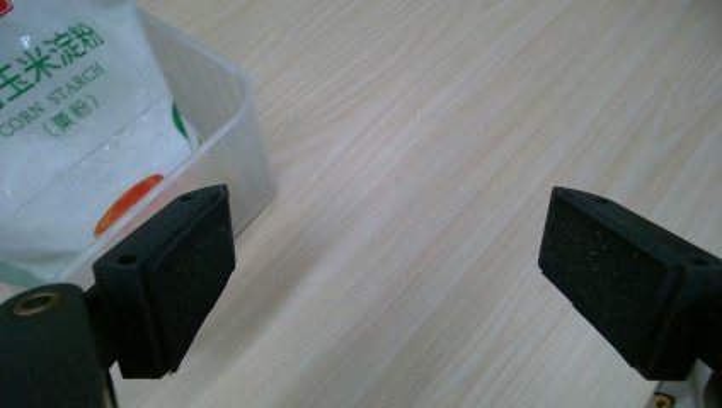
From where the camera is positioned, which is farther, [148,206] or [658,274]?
[148,206]

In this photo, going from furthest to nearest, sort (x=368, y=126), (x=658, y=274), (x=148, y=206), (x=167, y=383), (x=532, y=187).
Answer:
(x=368, y=126), (x=532, y=187), (x=167, y=383), (x=148, y=206), (x=658, y=274)

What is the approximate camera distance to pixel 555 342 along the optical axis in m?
0.202

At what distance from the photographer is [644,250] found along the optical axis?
6.7 cm

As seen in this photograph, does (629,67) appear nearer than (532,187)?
No

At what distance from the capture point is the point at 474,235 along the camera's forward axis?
0.233m

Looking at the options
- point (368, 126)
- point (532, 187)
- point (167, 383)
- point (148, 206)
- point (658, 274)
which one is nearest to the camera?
point (658, 274)

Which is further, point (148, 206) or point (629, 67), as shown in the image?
point (629, 67)

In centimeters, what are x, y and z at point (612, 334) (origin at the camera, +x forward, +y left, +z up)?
(7.6, -5.2, -2.7)

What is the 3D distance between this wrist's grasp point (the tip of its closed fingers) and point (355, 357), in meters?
0.124

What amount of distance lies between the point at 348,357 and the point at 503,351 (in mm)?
85

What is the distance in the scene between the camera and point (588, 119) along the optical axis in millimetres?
273

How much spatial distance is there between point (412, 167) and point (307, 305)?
0.117m

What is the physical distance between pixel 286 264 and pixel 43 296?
169 millimetres

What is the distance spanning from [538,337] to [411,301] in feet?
0.238

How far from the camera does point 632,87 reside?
11.30 inches

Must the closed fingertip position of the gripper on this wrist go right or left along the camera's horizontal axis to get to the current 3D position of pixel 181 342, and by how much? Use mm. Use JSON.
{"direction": "left", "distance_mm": 46}

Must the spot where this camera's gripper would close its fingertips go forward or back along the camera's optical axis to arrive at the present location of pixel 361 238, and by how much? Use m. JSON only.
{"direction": "forward", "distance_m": 0.124}

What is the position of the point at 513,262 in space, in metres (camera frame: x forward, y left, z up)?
(0.224, -0.093, -0.036)

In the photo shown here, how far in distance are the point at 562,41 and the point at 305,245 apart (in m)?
0.277

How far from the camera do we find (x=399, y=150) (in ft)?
0.875

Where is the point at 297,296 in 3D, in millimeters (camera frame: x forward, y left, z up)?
(220, 38, -55)

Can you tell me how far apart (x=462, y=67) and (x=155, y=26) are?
0.223 meters

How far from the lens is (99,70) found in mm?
163

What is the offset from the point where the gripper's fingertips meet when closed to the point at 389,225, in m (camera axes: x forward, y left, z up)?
(0.128, -0.008, -0.012)

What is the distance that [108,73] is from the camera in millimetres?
165

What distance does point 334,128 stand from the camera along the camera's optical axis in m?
0.279
